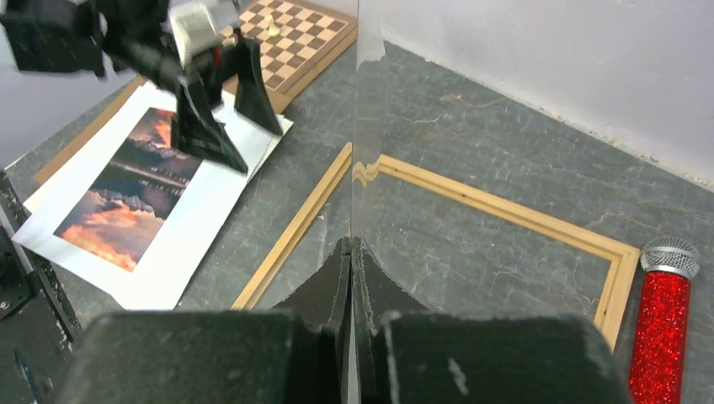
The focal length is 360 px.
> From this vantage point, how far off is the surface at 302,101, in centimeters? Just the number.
66.8
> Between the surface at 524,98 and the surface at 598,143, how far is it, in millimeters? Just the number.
128
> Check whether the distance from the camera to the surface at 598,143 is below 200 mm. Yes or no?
no
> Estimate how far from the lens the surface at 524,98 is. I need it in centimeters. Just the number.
57.9
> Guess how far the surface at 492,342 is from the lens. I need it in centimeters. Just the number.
3.2
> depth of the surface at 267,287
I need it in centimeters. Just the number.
49.8
